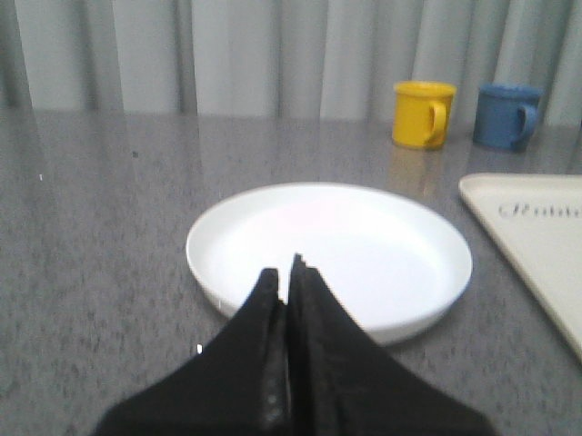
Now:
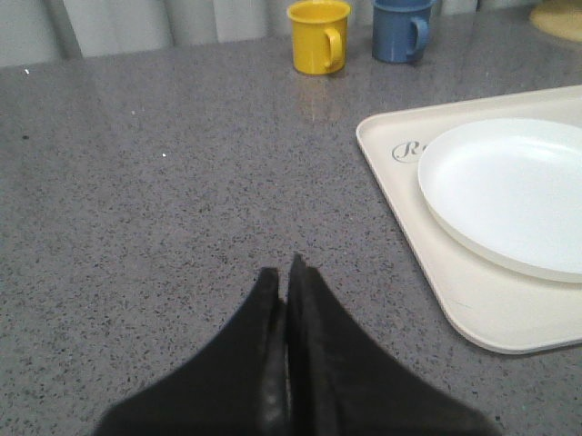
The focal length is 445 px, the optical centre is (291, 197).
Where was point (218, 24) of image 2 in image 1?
[323, 102]
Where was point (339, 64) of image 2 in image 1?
[439, 139]
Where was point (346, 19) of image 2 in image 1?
[451, 99]
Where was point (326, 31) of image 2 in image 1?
[431, 103]
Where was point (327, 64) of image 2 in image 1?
[428, 136]
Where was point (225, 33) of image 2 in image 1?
[328, 112]
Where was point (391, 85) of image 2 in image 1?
[493, 163]
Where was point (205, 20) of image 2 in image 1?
[312, 98]
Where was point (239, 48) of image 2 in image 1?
[339, 124]
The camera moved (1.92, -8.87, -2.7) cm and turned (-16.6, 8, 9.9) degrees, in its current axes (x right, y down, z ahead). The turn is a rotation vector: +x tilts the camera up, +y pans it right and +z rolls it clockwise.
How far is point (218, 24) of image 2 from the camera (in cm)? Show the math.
In image 1: (323, 102)
Lens distortion: small
With the camera's turn undone = (323, 102) rotated by (16.6, -8, -9.9) degrees = (230, -45)
Shift in y = -45 - 24 = -69 px
Pixels from centre = -45 - 197 = -242 px
Depth = (focal length × move down - pixels from centre × move ahead) / shift = (445 × (-8.87) - (-242) × (-2.7)) / (-69) = (-3947.15 - 653.4) / (-69) = -4600.55 / (-69) = 66.7 cm
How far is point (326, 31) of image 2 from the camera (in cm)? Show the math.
In image 1: (431, 103)
Lens distortion: small
With the camera's turn undone = (431, 103) rotated by (16.6, -8, -9.9) degrees = (346, -59)
Shift in y = -59 - 31 = -90 px
Pixels from centre = -59 - 197 = -256 px
Depth = (focal length × move down - pixels from centre × move ahead) / shift = (445 × (-8.87) - (-256) × (-2.7)) / (-90) = (-3947.15 - 691.2) / (-90) = -4638.35 / (-90) = 51.5 cm
